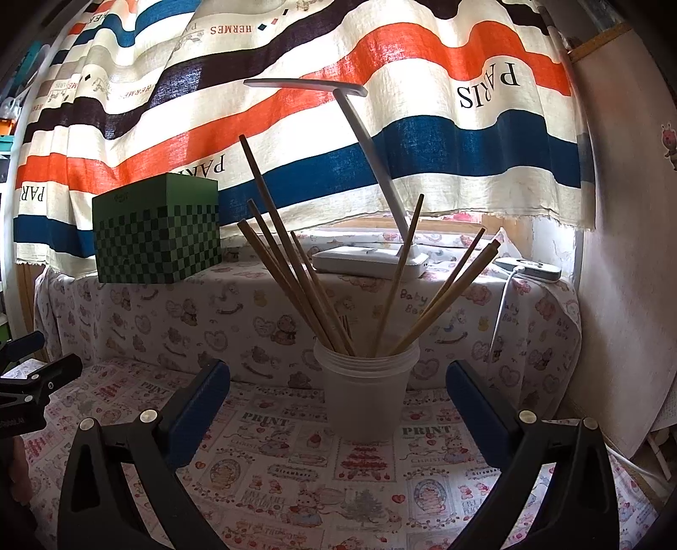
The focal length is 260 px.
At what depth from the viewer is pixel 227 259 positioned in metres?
0.39

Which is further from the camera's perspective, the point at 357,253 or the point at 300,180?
the point at 300,180

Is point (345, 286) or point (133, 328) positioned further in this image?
point (133, 328)

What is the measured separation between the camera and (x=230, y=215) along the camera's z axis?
15.29 inches

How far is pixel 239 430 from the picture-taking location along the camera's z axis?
22.9cm

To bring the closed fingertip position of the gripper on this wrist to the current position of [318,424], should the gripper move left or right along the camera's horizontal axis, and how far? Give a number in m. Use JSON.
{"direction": "left", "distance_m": 0.022}

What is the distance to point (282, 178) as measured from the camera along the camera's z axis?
360mm

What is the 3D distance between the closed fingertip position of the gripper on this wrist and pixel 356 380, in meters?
0.08

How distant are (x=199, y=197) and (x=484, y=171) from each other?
14.85 inches

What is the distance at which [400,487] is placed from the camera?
163 millimetres

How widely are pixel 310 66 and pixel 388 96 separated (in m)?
0.17

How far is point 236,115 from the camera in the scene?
360 mm

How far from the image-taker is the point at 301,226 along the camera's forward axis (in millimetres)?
372

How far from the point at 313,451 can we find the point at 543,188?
13.40 inches

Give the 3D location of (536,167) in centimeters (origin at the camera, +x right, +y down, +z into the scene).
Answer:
(19.5, -11.6, 18.1)

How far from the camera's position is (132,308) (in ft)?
0.98

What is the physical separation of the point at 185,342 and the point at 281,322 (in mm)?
149

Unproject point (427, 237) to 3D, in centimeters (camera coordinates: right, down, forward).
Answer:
(13.8, -7.4, 38.3)

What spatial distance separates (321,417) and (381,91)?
0.38 meters

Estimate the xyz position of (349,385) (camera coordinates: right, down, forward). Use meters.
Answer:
(0.009, 0.082, 0.201)

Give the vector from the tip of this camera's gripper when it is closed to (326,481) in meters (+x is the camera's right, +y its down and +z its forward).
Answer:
(-0.011, 0.128, 0.044)

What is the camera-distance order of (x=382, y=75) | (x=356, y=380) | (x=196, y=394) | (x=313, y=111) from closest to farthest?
1. (x=196, y=394)
2. (x=356, y=380)
3. (x=382, y=75)
4. (x=313, y=111)

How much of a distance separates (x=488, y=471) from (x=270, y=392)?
0.26 meters

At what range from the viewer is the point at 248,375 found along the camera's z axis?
31.1 cm

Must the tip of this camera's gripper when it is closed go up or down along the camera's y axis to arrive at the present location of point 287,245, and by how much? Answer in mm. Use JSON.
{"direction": "up", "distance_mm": 66}

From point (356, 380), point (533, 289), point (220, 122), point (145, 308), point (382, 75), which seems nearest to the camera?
point (356, 380)

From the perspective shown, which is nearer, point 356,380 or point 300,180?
point 356,380
